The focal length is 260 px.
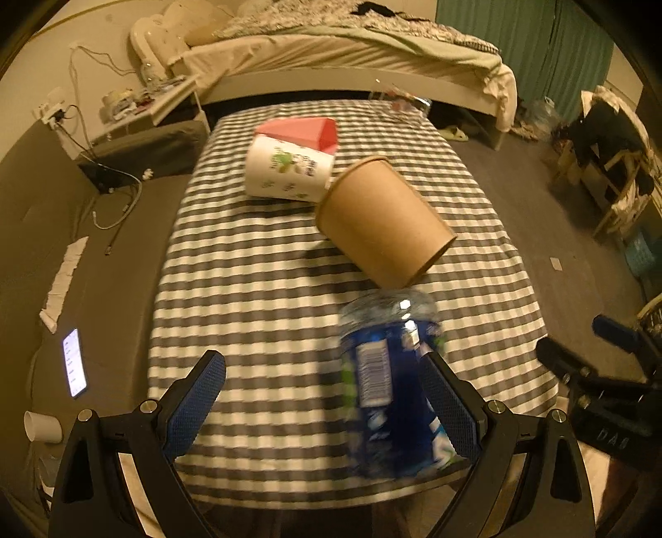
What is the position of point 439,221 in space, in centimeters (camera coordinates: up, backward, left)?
(4.4, -16.5, -8.4)

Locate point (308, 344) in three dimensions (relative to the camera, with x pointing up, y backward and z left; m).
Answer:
(-0.048, -0.197, 0.010)

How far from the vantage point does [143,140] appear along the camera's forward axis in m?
0.547

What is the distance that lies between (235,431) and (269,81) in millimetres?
1425

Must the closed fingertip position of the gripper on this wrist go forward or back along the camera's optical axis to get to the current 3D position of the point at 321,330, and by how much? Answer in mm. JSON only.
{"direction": "forward", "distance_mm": 72}

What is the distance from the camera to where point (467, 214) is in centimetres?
25.9

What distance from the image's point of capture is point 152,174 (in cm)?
64.2

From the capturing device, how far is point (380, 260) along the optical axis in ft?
0.568

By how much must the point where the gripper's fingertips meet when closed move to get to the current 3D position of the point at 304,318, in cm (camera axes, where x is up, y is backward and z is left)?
(0.6, -7.7, 1.3)

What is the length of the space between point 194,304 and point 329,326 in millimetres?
125

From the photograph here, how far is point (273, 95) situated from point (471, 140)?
1.297 m

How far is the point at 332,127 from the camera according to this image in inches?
10.54

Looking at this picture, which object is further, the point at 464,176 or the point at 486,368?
the point at 464,176

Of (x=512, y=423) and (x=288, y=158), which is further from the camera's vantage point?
(x=288, y=158)

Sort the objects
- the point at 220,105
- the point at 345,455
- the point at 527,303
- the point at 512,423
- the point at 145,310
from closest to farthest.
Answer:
1. the point at 512,423
2. the point at 345,455
3. the point at 527,303
4. the point at 145,310
5. the point at 220,105

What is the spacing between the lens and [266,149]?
21.6cm

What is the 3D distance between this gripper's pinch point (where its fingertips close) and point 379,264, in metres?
0.078

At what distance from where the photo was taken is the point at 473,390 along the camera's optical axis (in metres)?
0.077

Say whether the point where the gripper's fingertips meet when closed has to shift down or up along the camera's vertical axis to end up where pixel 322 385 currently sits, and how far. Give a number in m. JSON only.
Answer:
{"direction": "down", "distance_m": 0.042}

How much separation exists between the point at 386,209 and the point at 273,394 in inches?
6.23

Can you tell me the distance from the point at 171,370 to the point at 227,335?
6.2cm

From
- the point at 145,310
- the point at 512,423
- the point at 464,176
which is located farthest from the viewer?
the point at 145,310

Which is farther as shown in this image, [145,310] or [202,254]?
[145,310]

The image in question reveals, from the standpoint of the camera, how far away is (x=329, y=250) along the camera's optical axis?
0.238 metres

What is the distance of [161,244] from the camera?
0.515m

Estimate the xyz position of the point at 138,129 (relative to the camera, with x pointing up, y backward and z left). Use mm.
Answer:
(598, -657, 709)

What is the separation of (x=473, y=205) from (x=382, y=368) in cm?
25.6
